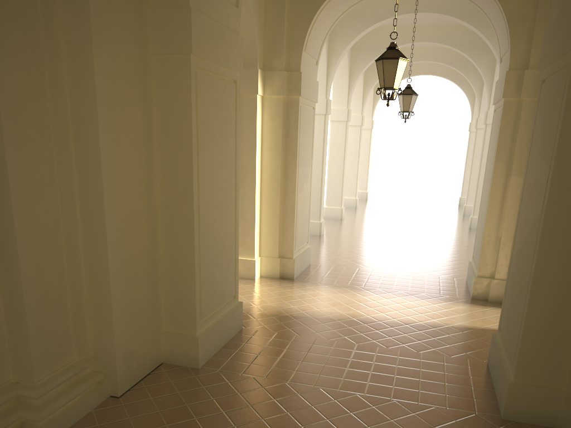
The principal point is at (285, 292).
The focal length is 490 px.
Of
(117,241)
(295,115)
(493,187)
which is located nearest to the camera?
(117,241)

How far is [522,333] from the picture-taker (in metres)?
4.91

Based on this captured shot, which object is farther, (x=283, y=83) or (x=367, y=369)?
(x=283, y=83)

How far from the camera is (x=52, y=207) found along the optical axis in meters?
4.52

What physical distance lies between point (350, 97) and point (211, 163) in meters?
13.3

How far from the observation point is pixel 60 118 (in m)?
4.44

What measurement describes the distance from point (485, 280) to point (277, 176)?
4450mm

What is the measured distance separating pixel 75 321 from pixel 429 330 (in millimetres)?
5131

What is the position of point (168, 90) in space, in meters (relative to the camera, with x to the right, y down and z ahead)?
(-1.26, -2.17, 5.25)

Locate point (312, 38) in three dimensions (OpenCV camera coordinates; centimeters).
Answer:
(51, -482, 930)

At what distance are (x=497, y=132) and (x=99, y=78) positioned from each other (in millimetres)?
6935

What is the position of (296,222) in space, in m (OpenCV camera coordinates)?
(0.24, -1.44, 10.10)

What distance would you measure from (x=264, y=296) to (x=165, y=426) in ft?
14.5

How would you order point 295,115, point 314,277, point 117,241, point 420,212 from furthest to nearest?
point 420,212 → point 314,277 → point 295,115 → point 117,241

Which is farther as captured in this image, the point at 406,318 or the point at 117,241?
the point at 406,318

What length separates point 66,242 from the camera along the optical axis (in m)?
4.70

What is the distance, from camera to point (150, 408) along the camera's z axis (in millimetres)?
5124

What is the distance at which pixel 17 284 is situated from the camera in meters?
4.30

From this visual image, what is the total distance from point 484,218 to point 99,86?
23.6ft

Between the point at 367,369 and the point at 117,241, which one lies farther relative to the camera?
the point at 367,369

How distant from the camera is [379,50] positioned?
16817 mm

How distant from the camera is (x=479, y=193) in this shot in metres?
17.1

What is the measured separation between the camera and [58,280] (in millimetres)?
4707
